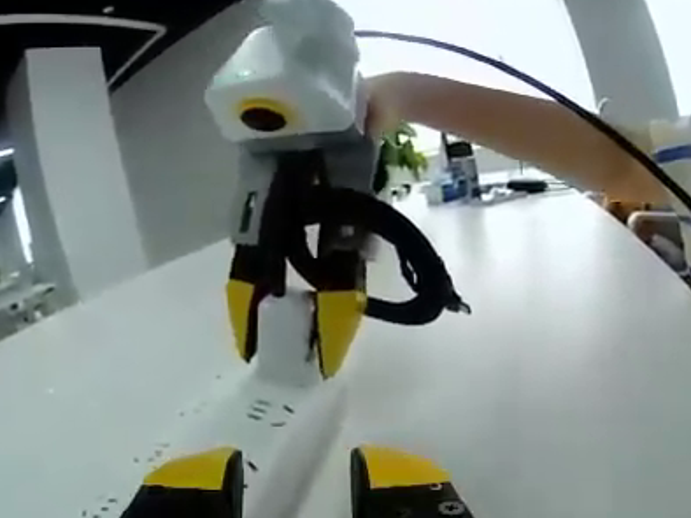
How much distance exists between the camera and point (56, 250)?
1.904m

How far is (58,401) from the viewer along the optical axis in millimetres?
236

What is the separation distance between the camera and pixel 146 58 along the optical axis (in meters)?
2.692

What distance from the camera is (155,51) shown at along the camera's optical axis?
265.5cm

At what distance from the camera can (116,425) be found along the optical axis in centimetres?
20.3

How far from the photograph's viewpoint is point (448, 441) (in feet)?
0.570

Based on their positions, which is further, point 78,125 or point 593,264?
point 78,125

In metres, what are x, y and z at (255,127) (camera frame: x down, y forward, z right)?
(-0.070, 0.182, -0.046)

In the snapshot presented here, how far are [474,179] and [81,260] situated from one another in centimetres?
234.6

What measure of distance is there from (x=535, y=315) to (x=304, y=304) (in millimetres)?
199

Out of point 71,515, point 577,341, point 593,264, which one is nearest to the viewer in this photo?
point 71,515

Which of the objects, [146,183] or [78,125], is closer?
[78,125]

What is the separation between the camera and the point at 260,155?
23.0cm

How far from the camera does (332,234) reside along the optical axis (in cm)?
21.5

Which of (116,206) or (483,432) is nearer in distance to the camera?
(483,432)

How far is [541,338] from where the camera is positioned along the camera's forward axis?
9.80 inches

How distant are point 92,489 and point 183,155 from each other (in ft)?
10.367

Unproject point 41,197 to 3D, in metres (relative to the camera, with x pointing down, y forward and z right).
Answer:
(-0.448, 1.831, -1.999)

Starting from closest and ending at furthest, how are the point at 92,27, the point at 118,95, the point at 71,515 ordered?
the point at 71,515 < the point at 92,27 < the point at 118,95

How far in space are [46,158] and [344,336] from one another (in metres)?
2.590

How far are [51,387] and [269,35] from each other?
361 millimetres

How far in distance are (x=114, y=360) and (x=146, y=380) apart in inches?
3.19

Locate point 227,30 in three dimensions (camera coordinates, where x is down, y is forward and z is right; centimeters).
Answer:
(-179.1, 237.6, -84.0)
